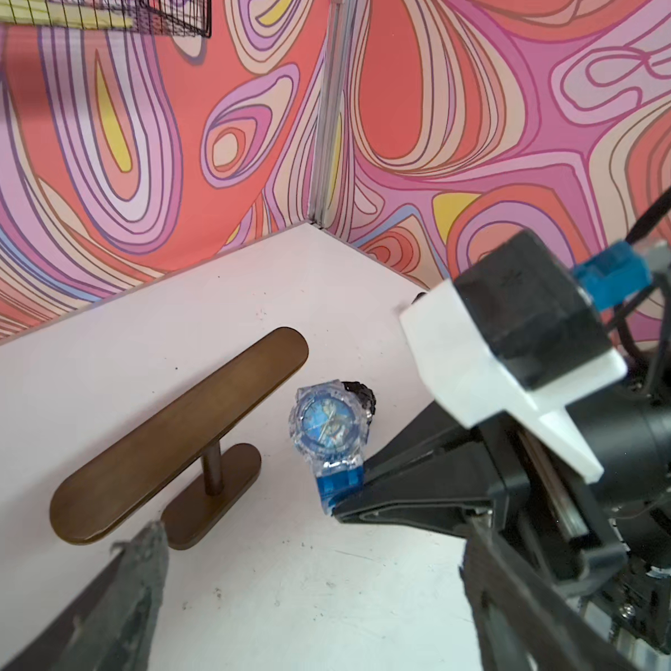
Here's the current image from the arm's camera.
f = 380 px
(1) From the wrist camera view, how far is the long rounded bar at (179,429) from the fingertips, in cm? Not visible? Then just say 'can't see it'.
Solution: 23.0
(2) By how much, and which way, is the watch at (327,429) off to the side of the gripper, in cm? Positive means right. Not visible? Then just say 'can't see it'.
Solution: 0.8
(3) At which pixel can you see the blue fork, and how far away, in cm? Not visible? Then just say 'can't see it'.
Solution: can't see it
